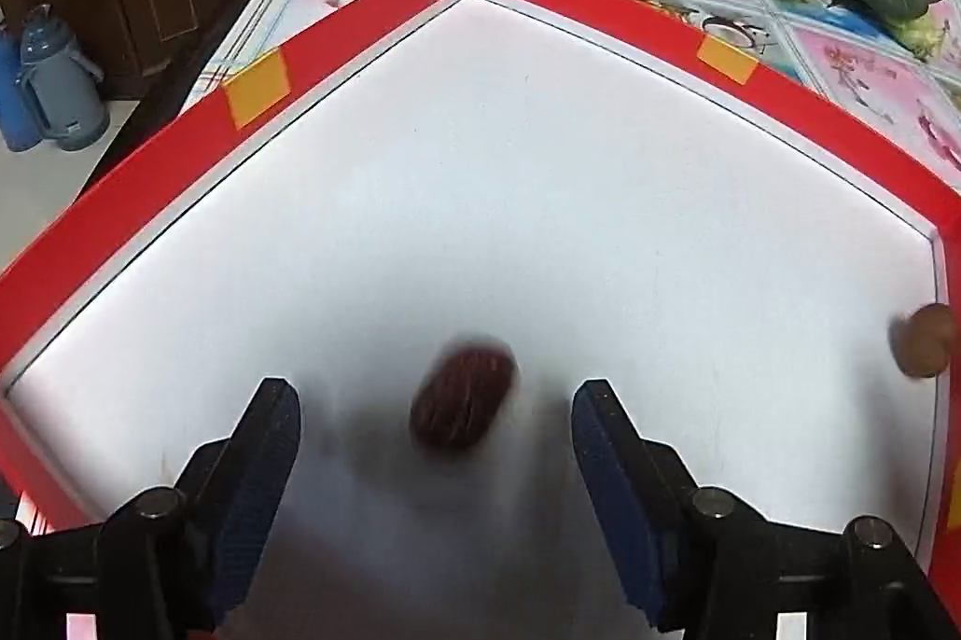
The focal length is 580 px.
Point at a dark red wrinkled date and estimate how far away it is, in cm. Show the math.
Position in the image: (462, 398)
Edges: (426, 377), (497, 415)
Size in pixels = √((497 - 426)² + (415 - 377)²) = 81 px
Real size ≈ 1.9 cm
Distance = focal length · real size / size in pixels = 580 · 1.9 / 81 = 13.6 cm
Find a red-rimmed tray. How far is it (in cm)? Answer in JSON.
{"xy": [255, 90], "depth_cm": 16.2}
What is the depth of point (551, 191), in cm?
17.2
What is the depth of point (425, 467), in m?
0.120
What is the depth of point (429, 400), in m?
0.129
